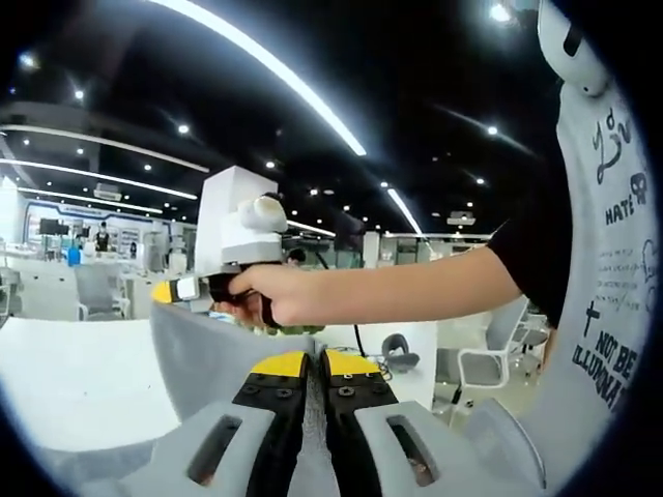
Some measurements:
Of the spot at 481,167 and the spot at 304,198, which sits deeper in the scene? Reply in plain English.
I'd go with the spot at 304,198.
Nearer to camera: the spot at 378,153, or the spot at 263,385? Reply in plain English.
The spot at 263,385 sits closer.
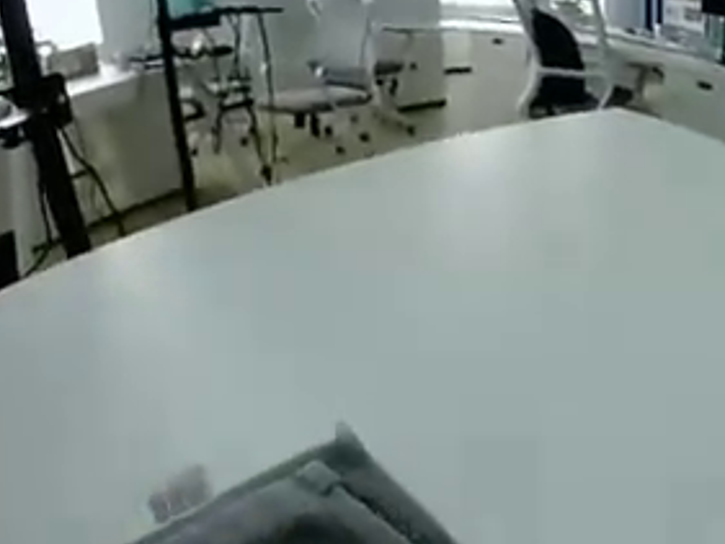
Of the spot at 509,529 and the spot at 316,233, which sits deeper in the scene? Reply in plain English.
I'd go with the spot at 316,233.
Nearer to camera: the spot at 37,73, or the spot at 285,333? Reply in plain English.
The spot at 285,333 sits closer.
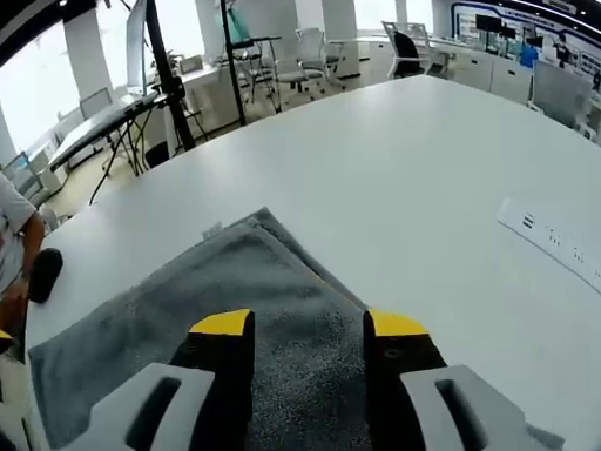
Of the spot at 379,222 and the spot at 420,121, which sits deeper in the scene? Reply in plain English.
I'd go with the spot at 420,121.
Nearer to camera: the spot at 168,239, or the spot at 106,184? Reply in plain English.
The spot at 168,239 sits closer.
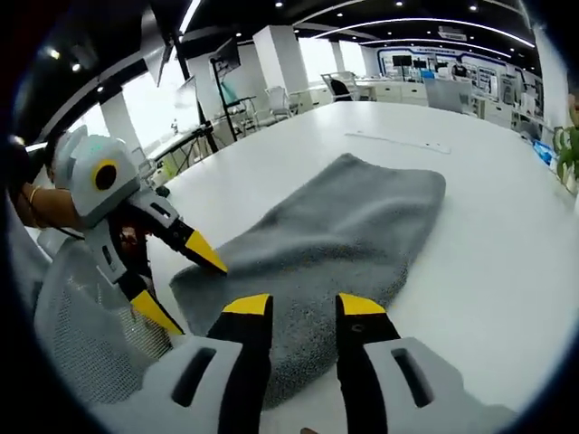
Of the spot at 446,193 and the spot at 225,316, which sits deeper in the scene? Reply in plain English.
I'd go with the spot at 446,193.
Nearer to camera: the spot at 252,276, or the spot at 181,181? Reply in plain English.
The spot at 252,276 sits closer.
